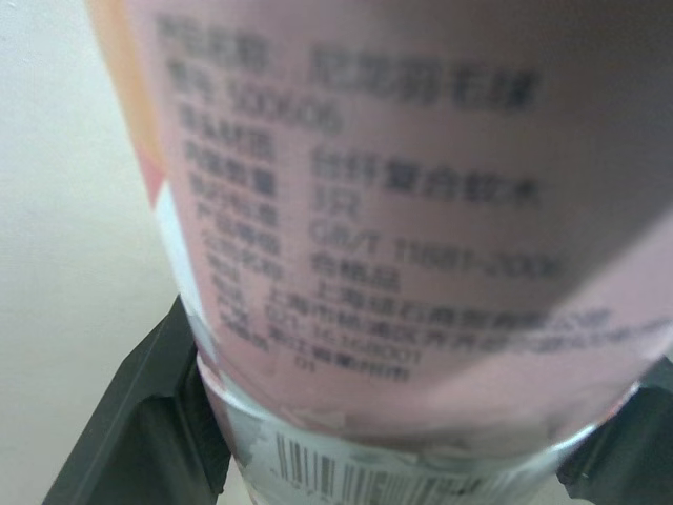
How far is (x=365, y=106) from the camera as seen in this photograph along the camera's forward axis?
36 millimetres

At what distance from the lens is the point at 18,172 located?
0.12 meters

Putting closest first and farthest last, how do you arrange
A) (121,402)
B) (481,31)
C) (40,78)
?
(481,31)
(121,402)
(40,78)

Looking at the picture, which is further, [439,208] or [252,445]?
[252,445]

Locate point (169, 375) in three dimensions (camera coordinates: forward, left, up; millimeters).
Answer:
(59, 24, -18)

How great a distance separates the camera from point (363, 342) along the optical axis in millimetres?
48

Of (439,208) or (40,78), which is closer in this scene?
(439,208)

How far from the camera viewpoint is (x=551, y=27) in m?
0.03

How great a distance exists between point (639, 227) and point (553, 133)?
14mm

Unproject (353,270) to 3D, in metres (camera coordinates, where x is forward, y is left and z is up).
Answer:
(0.043, -0.002, -0.002)

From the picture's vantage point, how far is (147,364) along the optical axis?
0.06 meters

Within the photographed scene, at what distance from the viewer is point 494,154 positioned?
1.41 inches

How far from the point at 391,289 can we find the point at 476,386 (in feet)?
0.06

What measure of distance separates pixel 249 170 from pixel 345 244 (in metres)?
0.01

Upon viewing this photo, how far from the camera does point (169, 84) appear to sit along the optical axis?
41 mm

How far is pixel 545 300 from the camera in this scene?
0.04m

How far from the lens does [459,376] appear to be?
0.05 metres

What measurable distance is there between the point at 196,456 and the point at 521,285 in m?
0.05

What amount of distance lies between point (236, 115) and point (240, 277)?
1.9cm

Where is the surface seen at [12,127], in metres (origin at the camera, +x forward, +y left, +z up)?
(0.122, 0.098, 0.037)

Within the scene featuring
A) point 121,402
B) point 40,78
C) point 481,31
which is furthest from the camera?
point 40,78
